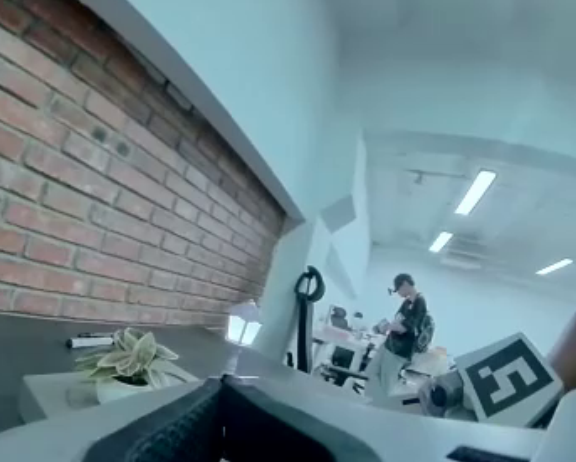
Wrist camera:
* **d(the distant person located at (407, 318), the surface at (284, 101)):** 192 cm
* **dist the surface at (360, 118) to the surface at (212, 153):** 121 cm
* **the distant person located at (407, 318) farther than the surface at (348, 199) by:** 56 cm
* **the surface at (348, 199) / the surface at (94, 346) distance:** 142 cm
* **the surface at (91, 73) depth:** 41 cm
